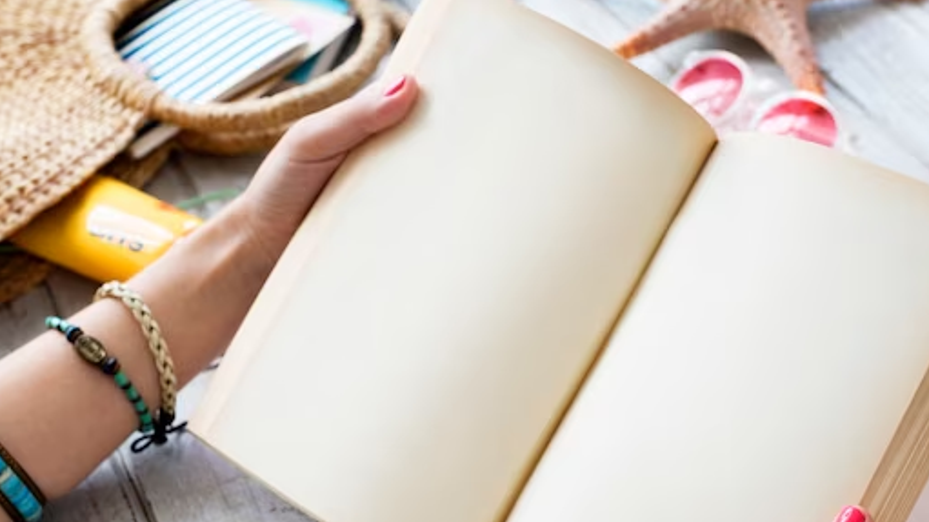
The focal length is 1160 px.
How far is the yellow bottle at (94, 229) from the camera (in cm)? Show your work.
Endpoints: (11, 241), (200, 220)
Actual size ≈ 13.1 cm
Size in the image = √((200 − 11)² + (241 − 220)²) = 190 px
Depth = focal length × actual size / size in the image = 1160 × 13.1 / 190 = 80.0 cm
